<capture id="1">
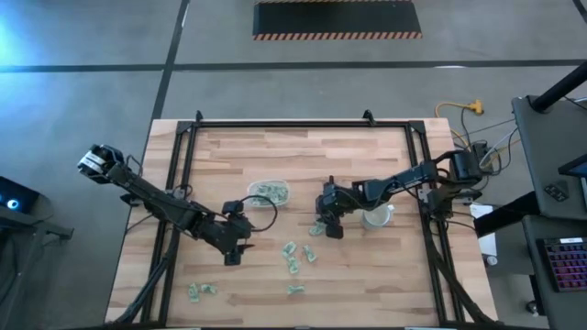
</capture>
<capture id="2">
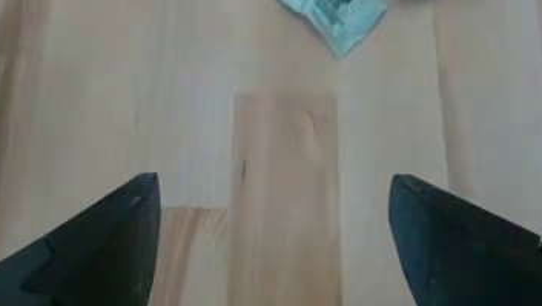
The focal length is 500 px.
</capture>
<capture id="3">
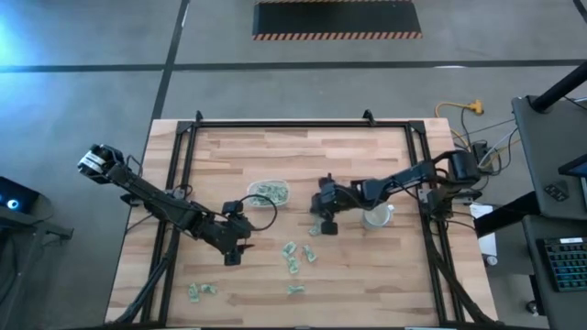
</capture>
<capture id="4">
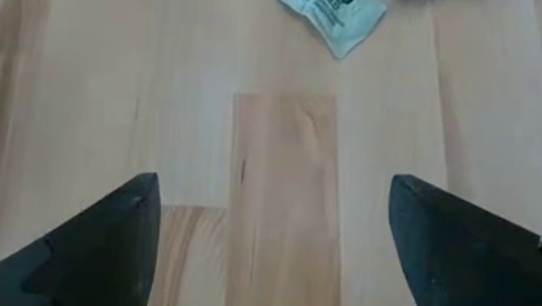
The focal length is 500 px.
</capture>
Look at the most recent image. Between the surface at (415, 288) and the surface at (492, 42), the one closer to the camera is the surface at (415, 288).
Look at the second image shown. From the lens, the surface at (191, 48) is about 21.4 centimeters away.
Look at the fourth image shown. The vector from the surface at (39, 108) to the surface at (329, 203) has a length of 12.8 centimeters.
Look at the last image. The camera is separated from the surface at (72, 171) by 19.9 centimeters.
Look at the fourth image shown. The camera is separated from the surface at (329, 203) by 20.1 centimeters.
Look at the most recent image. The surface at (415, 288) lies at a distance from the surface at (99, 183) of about 13.9 centimeters.
